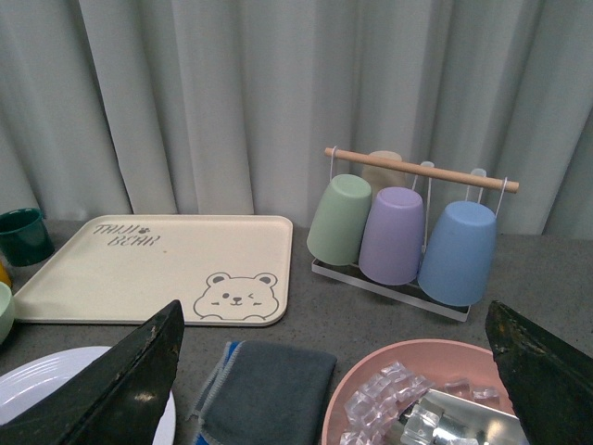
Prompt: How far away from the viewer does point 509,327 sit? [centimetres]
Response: 9.1

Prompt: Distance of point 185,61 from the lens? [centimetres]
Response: 53.4

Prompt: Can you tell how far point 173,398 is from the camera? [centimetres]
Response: 37.5

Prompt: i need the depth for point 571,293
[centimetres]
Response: 53.1

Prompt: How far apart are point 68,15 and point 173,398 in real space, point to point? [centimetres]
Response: 53.8

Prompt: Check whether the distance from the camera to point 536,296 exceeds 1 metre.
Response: Nope

